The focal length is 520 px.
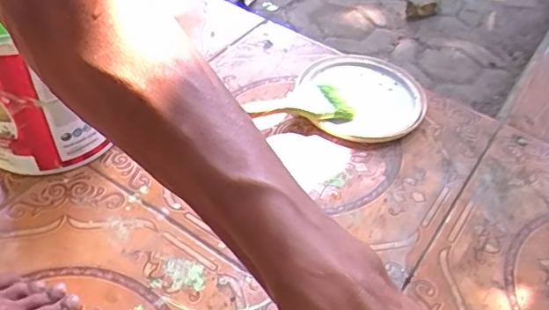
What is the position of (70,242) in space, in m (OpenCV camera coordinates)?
(-0.214, 0.092, 0.541)

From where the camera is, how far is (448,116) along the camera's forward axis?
0.724m

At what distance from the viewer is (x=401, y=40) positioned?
91.2cm

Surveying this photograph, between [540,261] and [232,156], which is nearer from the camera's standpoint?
[232,156]

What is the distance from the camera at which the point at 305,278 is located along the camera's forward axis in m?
0.184

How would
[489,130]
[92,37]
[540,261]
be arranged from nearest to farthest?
[92,37] < [540,261] < [489,130]

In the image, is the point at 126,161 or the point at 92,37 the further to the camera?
the point at 126,161

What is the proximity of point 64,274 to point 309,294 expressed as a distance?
0.403 m

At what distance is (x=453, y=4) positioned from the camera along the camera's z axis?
0.997 metres

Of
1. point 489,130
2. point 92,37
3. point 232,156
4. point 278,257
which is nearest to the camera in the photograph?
point 278,257

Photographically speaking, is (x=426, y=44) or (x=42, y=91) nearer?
(x=42, y=91)

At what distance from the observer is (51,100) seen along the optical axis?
52.4 centimetres

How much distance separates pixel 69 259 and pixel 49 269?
2.1cm

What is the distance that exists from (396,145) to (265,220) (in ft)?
1.665

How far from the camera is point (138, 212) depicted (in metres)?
0.571

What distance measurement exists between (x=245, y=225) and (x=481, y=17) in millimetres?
946

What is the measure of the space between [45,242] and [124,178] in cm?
11.1

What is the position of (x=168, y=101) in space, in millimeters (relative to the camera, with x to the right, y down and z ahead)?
(-46, -23, 226)

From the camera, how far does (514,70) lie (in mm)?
868

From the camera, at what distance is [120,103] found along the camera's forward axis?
9.21 inches

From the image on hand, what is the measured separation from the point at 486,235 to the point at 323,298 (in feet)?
1.531

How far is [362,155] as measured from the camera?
66.2 centimetres

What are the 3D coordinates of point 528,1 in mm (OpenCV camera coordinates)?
(524, -317, 1065)
